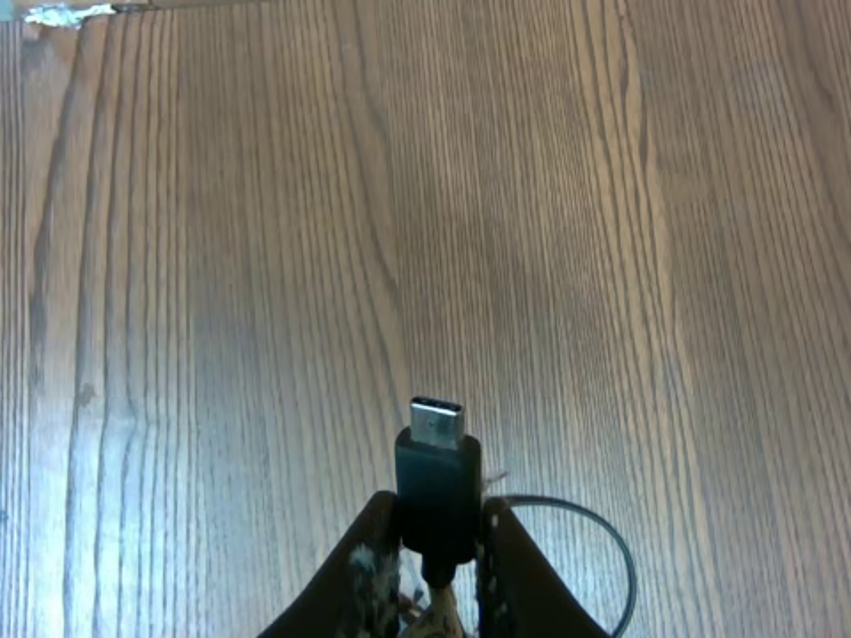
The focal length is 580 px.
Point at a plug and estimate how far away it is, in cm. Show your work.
Position in the image: (437, 451)
Edge pixels: (398, 492), (481, 492)
Size in pixels = 481 - 398 = 83 px
True size ≈ 1.3 cm
Depth = focal length * true size / size in pixels = 580 * 1.3 / 83 = 9.1 cm
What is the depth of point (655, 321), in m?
0.341
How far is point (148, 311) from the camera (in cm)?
33.1
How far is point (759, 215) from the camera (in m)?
0.352
